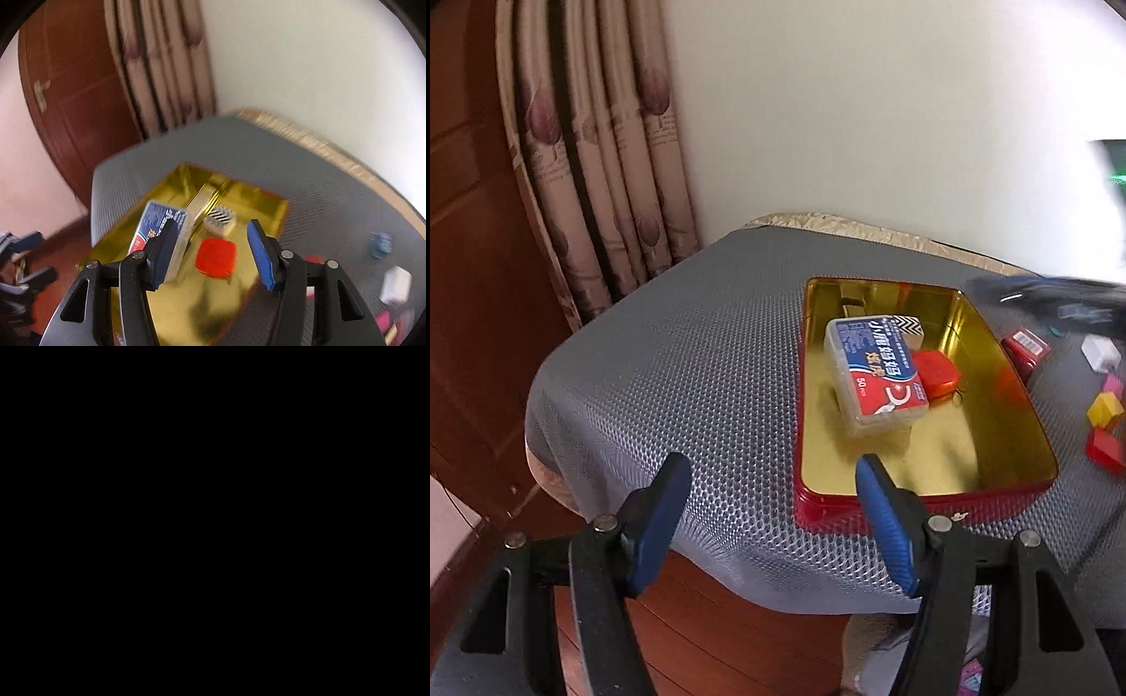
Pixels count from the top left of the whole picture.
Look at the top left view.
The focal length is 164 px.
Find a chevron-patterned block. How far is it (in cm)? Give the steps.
Position in the image: (220, 219)
Endpoints: (208, 214), (233, 228)
Apparent size = √((233 - 208)² + (228 - 214)²) = 29 px
Real size ≈ 3.8 cm
Depth = focal length · real size / apparent size = 164 · 3.8 / 29 = 21.5 cm
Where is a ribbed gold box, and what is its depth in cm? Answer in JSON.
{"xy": [203, 198], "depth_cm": 24.1}
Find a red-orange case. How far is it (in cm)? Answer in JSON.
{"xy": [216, 257], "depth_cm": 17.7}
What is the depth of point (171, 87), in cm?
66.7
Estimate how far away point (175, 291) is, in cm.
16.9
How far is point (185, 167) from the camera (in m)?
0.254
